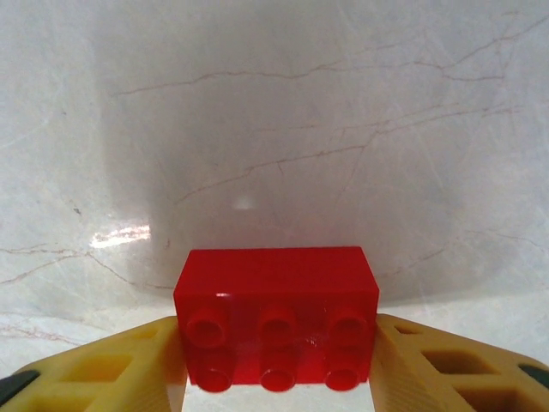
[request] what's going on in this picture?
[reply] a yellow two-fingered gripper has a red studded toy brick between its fingers, over a pale marble-look surface with reddish veins.
[request] Can you tell how far the red brick at (276, 322) is from the camera? A rough figure will do. Reply in plain English.
[reply] Roughly 8 centimeters from the viewpoint.
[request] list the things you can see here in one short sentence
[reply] there's a red toy brick, two yellow gripper fingers and a pale veined surface.
[request] Can you tell how far the spot at (434, 146) is from the camera? A rough figure will do. Reply in plain English.
[reply] The camera is 8 centimeters from the spot at (434, 146).
[request] Is the spot at (372, 142) less than 10 centimeters away from where the picture was taken? (Y/N)
[reply] Y
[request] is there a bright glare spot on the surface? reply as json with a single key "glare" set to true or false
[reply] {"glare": true}
